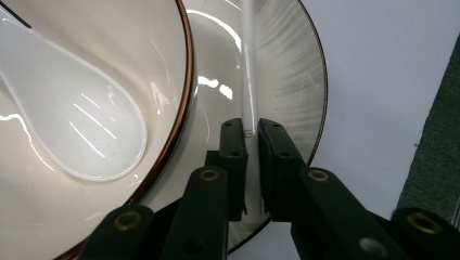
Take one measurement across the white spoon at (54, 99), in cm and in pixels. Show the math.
Real size ≈ 3.4 cm
Edge pixels: (29, 124), (89, 65)
Size in the image = √((89 − 29)² + (124 − 65)²) = 84 px
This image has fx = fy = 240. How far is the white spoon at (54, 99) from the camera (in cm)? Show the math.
Distance = focal length × real size ÷ size in the image = 240 × 3.4 ÷ 84 = 9.7 cm
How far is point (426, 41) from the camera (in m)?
0.154
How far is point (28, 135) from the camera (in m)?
0.104
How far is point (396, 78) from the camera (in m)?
0.147
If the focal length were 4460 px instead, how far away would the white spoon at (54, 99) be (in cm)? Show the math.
Distance = focal length × real size ÷ size in the image = 4460 × 3.4 ÷ 84 = 180.5 cm
